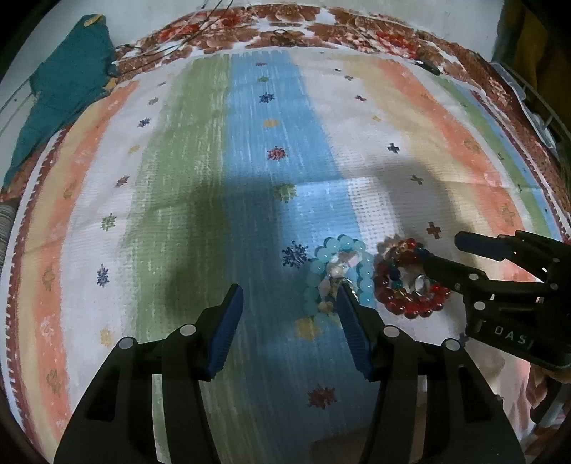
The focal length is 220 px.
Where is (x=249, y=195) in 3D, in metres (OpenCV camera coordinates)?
(-0.037, -0.037, 0.196)

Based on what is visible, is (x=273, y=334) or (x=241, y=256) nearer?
(x=273, y=334)

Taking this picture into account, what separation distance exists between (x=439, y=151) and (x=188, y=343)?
1.111ft

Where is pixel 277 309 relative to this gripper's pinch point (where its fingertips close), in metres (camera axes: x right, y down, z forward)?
(-0.009, 0.021, 0.028)

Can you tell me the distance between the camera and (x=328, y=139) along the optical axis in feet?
0.757

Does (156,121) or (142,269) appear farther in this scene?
(156,121)

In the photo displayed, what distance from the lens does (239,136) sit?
0.230 metres

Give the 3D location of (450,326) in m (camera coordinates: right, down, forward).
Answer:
(0.149, 0.084, 0.150)

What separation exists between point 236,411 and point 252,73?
444 millimetres

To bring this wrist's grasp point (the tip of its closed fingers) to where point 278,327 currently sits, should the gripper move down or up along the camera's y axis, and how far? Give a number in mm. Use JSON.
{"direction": "down", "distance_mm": 33}

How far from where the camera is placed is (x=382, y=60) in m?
0.370

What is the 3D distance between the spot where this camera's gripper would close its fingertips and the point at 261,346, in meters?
0.053

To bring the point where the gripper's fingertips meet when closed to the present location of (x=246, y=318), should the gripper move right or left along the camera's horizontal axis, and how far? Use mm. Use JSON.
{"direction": "left", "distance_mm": 32}

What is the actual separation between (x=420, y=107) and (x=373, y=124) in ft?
0.494

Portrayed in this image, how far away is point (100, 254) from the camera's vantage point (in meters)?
0.160

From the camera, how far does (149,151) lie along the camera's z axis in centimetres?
21.8

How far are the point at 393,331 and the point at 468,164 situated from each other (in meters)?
0.314

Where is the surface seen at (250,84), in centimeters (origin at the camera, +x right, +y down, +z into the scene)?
(-6.1, -23.7, 28.0)

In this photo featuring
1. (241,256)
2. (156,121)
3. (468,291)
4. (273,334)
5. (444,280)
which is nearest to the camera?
(468,291)

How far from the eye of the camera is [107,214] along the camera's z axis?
17.9 centimetres

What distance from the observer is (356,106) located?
26.4cm

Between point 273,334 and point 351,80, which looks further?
point 351,80

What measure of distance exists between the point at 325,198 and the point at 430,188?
0.126m

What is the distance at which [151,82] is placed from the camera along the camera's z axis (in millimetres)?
300

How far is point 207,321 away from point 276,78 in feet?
1.166

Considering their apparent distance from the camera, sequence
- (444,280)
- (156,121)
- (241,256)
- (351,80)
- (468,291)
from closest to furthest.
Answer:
(468,291)
(444,280)
(241,256)
(156,121)
(351,80)

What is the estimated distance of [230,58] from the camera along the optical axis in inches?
12.99
